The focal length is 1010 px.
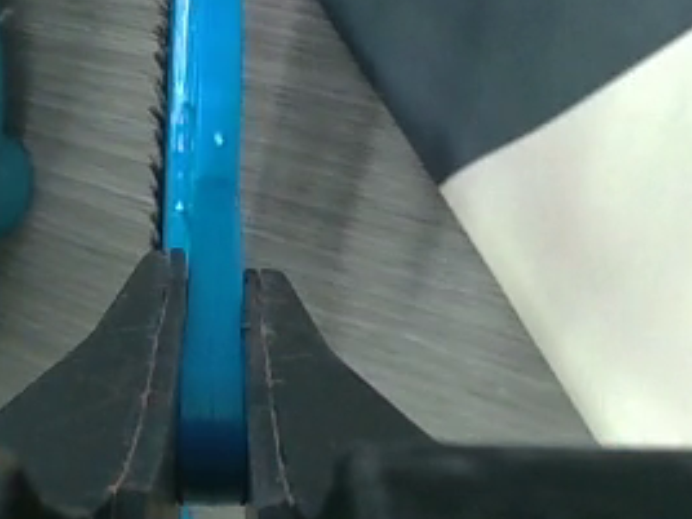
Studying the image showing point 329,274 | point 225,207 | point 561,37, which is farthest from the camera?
point 329,274

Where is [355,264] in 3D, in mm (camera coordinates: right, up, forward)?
(2, -1, 294)

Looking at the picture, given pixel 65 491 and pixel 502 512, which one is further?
pixel 65 491

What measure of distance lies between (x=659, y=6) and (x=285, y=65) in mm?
106

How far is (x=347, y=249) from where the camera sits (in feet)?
0.968

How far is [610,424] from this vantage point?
0.263 m

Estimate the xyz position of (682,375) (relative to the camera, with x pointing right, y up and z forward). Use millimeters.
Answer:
(81, -27, 258)

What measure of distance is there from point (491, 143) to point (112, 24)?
135 millimetres

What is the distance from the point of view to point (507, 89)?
10.82 inches

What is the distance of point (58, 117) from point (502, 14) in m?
0.153

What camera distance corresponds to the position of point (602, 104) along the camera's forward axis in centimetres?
26.6

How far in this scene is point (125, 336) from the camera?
0.110m

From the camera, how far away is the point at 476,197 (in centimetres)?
27.7

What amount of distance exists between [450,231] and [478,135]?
0.027 m

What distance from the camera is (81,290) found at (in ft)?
1.083

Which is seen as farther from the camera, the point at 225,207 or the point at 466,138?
the point at 466,138

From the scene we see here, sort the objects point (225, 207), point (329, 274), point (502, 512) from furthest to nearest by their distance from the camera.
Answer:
point (329, 274) > point (225, 207) > point (502, 512)

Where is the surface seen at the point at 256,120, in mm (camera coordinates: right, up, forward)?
(-27, 43, 306)

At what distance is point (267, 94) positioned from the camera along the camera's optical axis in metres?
0.304

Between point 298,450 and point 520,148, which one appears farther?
point 520,148

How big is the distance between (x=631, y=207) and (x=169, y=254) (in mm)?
155

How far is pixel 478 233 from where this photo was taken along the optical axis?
0.910 ft

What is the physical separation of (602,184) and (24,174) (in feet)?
0.613
